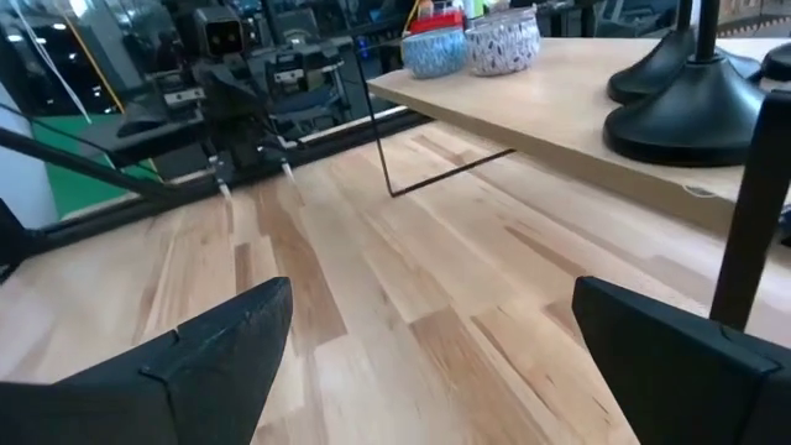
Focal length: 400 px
sideways alignment to the taller holder at 687,127 (cm):
right: 9
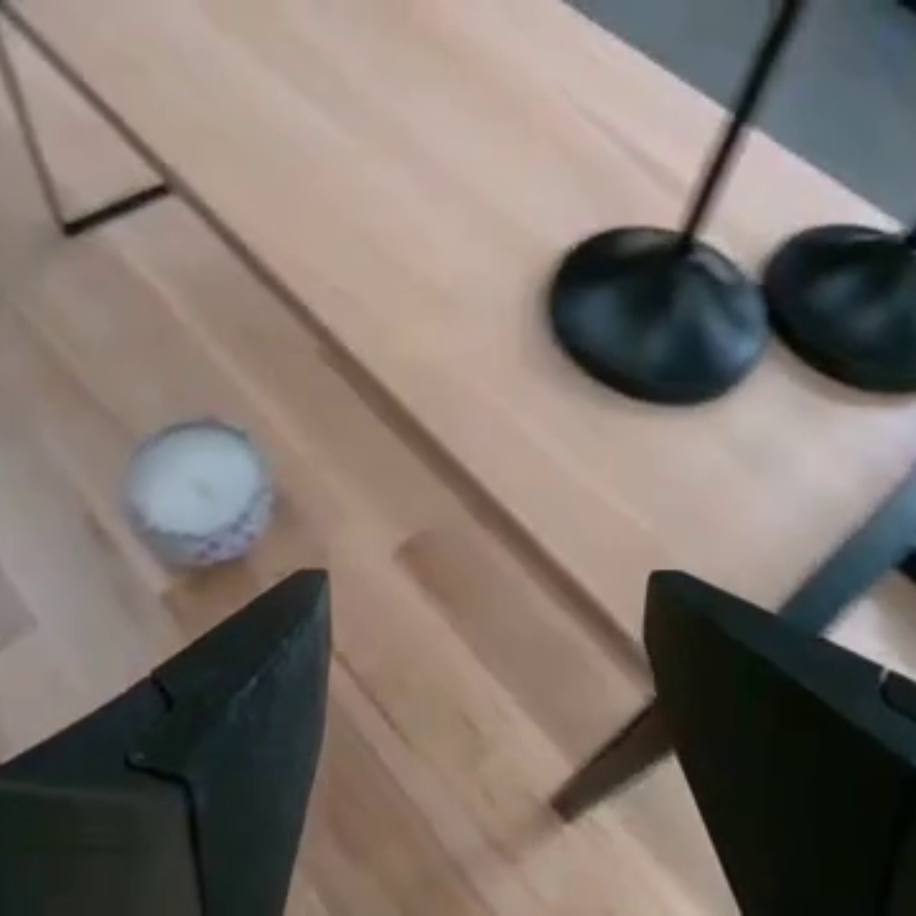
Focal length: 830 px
sideways alignment to the taller holder at 655,304 (cm):
right: 6
